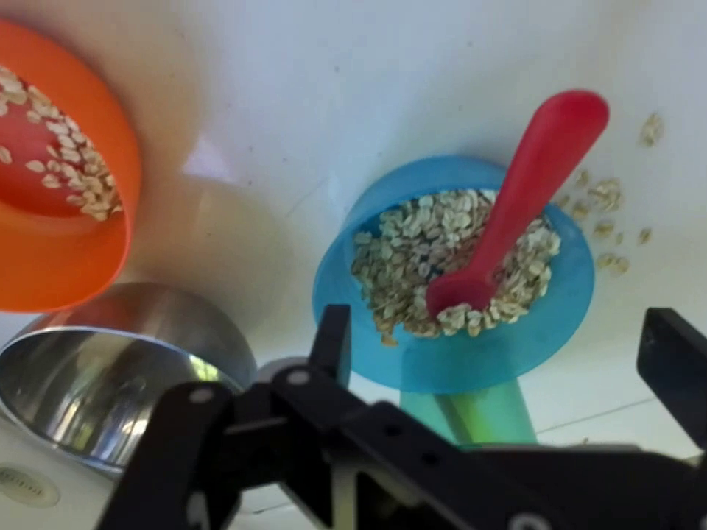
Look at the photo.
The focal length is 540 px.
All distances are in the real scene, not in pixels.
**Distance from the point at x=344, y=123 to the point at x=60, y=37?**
The real-world distance between the point at x=60, y=37 and the point at x=344, y=123 is approximately 0.111 m.

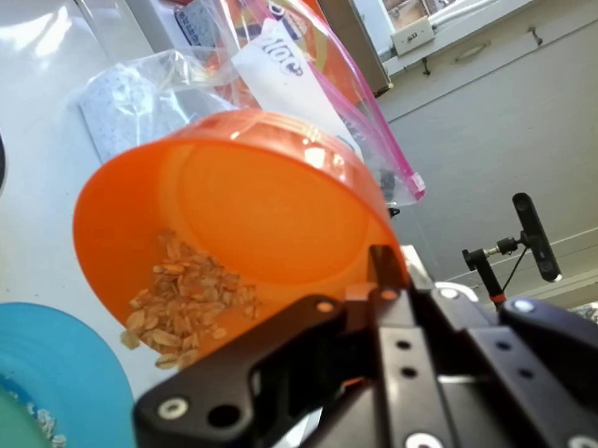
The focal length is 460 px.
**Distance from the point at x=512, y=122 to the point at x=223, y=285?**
The real-world distance between the point at x=223, y=285 and the point at x=512, y=122 is approximately 1.331 m.

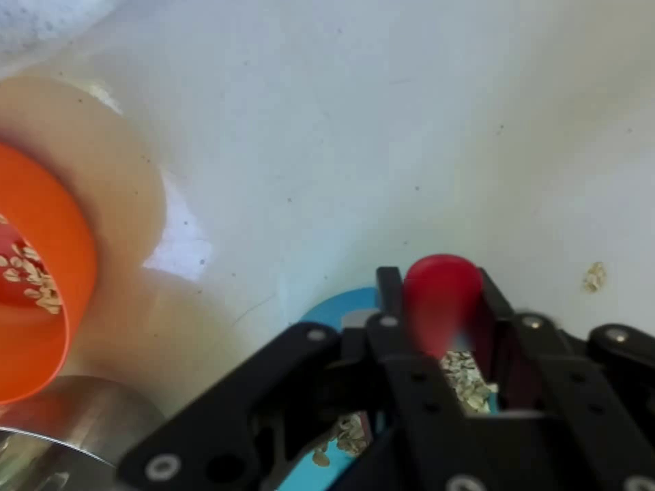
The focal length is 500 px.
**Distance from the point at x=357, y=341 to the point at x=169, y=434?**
The real-world distance between the point at x=169, y=434 and the point at x=357, y=341 is approximately 0.054 m.

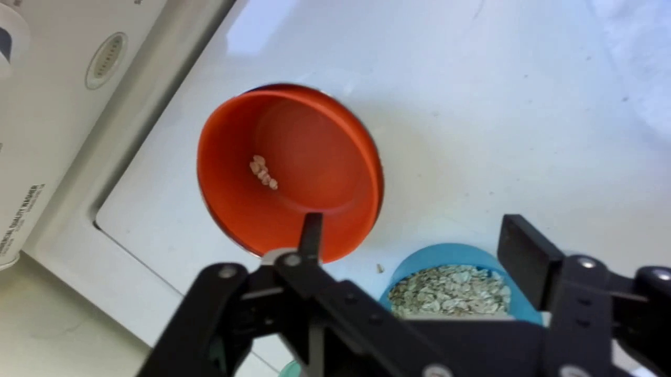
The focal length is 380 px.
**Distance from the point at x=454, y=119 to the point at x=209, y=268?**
The real-world distance between the point at x=209, y=268 and the point at x=454, y=119 is approximately 0.208 m.

